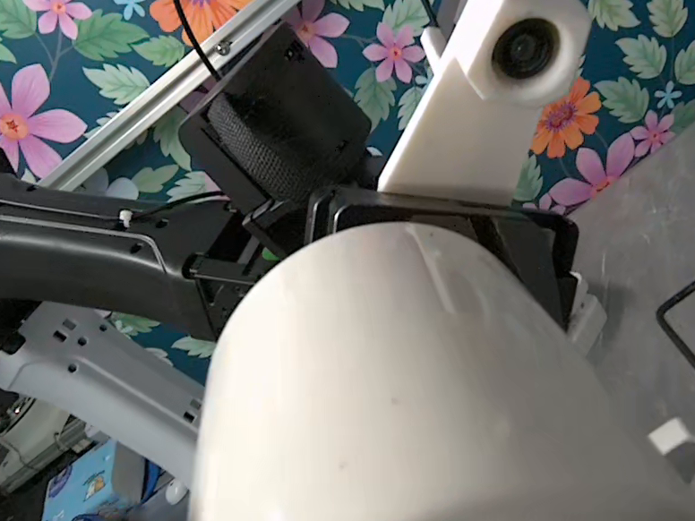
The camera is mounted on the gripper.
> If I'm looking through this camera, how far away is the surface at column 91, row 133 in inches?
It's about 29 inches away.
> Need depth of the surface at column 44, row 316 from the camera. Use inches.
Approximately 18 inches.
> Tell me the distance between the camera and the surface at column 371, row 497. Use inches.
Roughly 3 inches from the viewpoint.
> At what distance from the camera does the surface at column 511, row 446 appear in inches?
About 3 inches from the camera.
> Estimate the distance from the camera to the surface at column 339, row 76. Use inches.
It's roughly 28 inches from the lens.
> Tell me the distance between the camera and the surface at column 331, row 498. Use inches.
It's roughly 3 inches from the lens.
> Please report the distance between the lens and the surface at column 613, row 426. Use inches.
Close to 3 inches.
